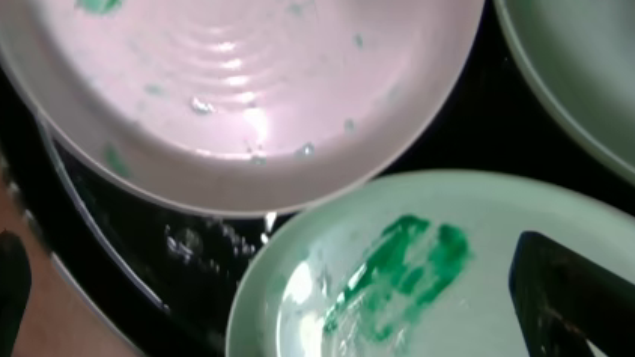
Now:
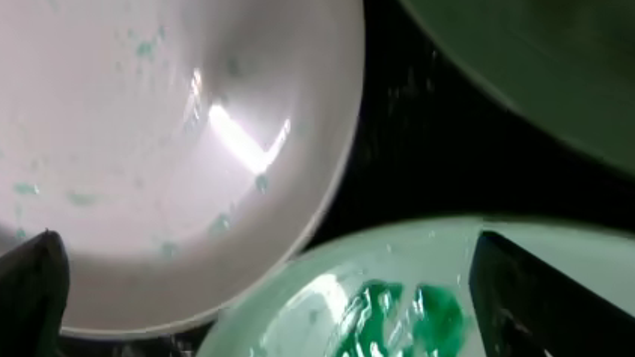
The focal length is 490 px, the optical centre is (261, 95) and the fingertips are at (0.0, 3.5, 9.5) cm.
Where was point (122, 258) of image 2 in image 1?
[216, 160]
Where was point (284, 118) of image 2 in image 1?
[386, 83]
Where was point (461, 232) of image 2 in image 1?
[492, 184]
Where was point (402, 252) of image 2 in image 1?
[439, 195]
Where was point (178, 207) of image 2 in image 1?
[275, 130]
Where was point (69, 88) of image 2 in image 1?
[223, 23]
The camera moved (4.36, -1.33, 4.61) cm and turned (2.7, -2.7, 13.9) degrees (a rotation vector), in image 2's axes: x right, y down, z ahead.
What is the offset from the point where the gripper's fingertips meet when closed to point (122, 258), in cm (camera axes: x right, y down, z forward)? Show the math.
In image 1: (216, 160)
Lens distortion: small
Without the rotation = (216, 160) rotated by (-2.7, 2.7, -13.9) degrees = (259, 189)
Parallax in x = 259 - 122 = 137 px
Pixels from centre = 259 - 261 = -2 px
Depth = (focal length · move right - pixels from centre · move ahead) / parallax = (490 · 4.36 - (-2) · 4.61) / 137 = (2136.4 - (-9.22)) / 137 = 2145.62 / 137 = 15.7 cm
Right of the camera = (x - centre x) · depth / focal length = (122 - 261) · 15.7 / 490 = -4.5 cm
Down from the camera = (y - centre y) · depth / focal length = (258 - 95) · 15.7 / 490 = 5.2 cm
From the fingertips = (right, down, depth) - fingertips = (-4.5, 5.2, 15.7) - (0.0, 3.5, 9.5) = (-4.5, 1.7, 6.2) cm
Between the fingers? no
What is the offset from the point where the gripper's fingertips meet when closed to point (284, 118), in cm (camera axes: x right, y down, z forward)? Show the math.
In image 1: (386, 83)
Lens distortion: small
Without the rotation = (386, 83) rotated by (-2.7, 2.7, -13.9) degrees = (407, 73)
Parallax in x = 407 - 284 = 123 px
Pixels from centre = 407 - 261 = 146 px
Depth = (focal length · move right - pixels from centre · move ahead) / parallax = (490 · 4.36 - 146 · 4.61) / 123 = (2136.4 - 673.06) / 123 = 1463.34 / 123 = 11.9 cm
Right of the camera = (x - centre x) · depth / focal length = (284 - 261) · 11.9 / 490 = 0.6 cm
Down from the camera = (y - centre y) · depth / focal length = (118 - 95) · 11.9 / 490 = 0.6 cm
From the fingertips = (right, down, depth) - fingertips = (0.6, 0.6, 11.9) - (0.0, 3.5, 9.5) = (0.6, -2.9, 2.4) cm
Between the fingers? no
